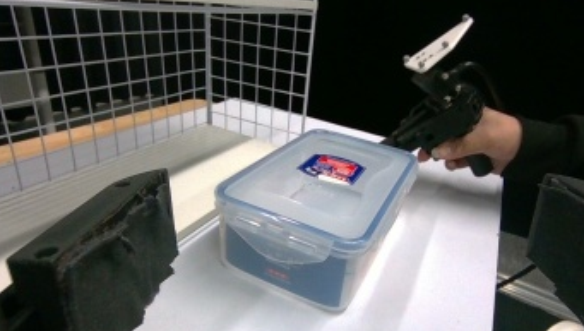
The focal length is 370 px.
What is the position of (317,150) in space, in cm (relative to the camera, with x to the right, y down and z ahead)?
(2.6, -1.5, 36.3)

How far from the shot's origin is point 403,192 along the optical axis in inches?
12.53

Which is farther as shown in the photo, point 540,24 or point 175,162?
point 540,24

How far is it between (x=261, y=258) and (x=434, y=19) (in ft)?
3.583

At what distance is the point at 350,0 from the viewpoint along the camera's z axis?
1.226 meters

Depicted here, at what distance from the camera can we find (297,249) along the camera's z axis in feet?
0.825

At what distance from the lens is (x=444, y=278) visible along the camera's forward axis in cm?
30.9

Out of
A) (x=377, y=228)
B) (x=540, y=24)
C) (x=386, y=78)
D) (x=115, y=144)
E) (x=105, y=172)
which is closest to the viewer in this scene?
(x=377, y=228)

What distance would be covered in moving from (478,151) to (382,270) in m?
0.189

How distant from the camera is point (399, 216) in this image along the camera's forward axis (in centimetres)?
39.5

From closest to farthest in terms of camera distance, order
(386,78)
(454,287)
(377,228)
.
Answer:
(377,228)
(454,287)
(386,78)

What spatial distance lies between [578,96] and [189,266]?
1170 mm

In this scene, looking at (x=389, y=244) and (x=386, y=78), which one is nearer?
(x=389, y=244)

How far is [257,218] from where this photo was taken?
0.840ft

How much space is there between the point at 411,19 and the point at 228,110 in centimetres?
78.3

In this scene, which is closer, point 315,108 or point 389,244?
point 389,244

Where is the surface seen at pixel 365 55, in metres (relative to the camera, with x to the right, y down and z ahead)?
(0.252, -0.372, 1.256)

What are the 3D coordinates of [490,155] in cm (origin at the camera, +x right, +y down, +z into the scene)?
(22.3, -1.2, 40.2)

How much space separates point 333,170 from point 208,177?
0.504 ft

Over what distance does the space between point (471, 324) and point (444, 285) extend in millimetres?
41

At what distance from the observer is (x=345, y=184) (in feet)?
0.994

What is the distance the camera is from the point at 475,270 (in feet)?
1.053

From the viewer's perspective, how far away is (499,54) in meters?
1.061
